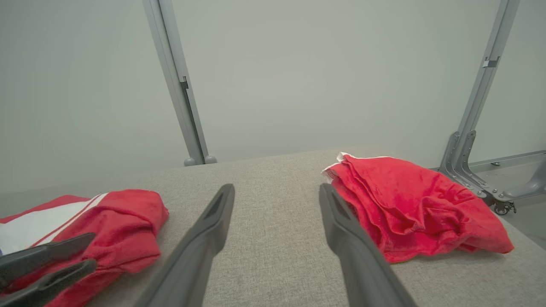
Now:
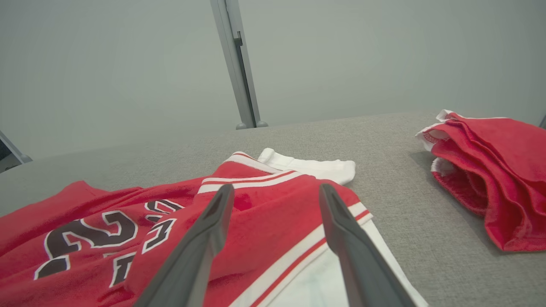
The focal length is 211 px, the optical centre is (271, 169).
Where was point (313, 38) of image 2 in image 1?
[253, 85]
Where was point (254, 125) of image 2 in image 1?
[202, 160]
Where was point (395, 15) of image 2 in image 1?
[319, 69]
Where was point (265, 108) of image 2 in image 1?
[212, 144]
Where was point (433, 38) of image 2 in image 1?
[351, 87]
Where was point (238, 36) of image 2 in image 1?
[184, 80]
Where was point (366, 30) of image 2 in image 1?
[297, 80]
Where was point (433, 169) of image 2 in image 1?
hidden
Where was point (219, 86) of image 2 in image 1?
[165, 124]
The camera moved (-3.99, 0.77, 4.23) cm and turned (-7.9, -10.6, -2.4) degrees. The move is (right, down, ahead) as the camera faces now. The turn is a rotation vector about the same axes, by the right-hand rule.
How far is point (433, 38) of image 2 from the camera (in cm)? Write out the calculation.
In image 1: (351, 87)
Lens distortion: too large to triangulate
Estimated depth ~ 54.5 cm
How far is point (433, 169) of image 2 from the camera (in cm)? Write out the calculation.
In image 1: hidden, so can't triangulate
Estimated depth ~ 20.5 cm
